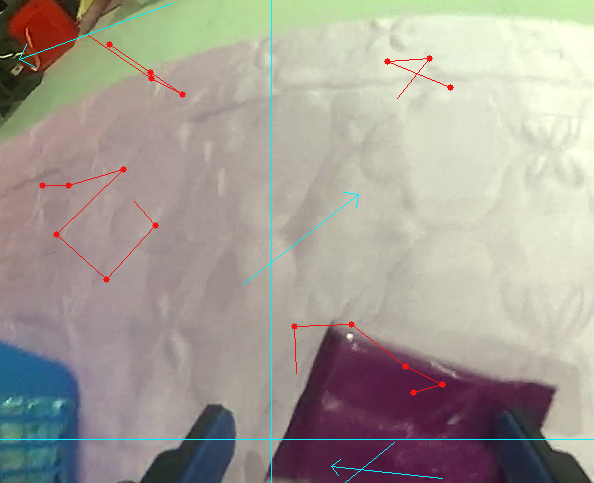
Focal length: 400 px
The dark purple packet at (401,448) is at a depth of 10.1 centimetres.
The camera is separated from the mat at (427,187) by 13.3 centimetres.
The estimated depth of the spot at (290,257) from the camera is 14.0 centimetres.
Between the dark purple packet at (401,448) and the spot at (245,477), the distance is 5.4 centimetres.
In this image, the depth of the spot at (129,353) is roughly 14.9 centimetres.
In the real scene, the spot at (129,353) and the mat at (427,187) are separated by 13.1 centimetres, point to point.
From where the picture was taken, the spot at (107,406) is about 14.5 centimetres away.
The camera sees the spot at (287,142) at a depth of 15.9 centimetres.
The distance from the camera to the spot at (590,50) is 13.3 centimetres.
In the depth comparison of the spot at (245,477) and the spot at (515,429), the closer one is the spot at (515,429).
